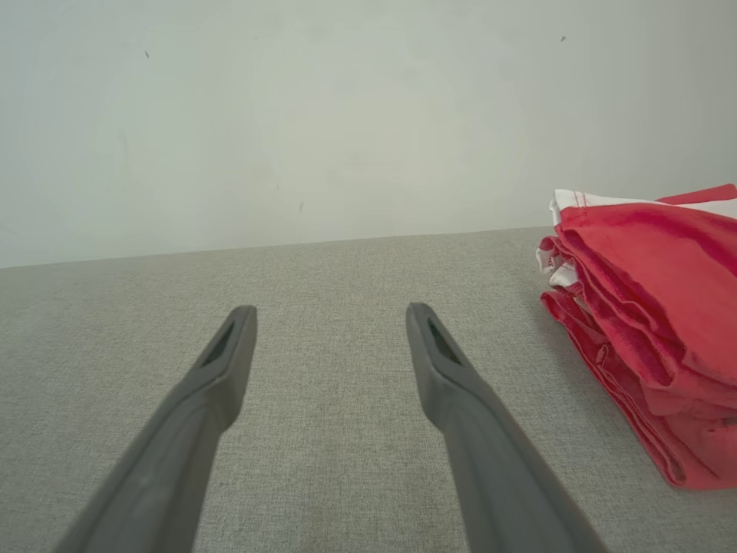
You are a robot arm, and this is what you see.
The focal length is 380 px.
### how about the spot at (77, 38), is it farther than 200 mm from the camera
Yes

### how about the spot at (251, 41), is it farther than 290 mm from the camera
Yes

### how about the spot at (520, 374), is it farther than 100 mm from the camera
Yes

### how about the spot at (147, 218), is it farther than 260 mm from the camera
Yes

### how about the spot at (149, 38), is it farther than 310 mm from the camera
Yes

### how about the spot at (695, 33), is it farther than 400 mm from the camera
Yes

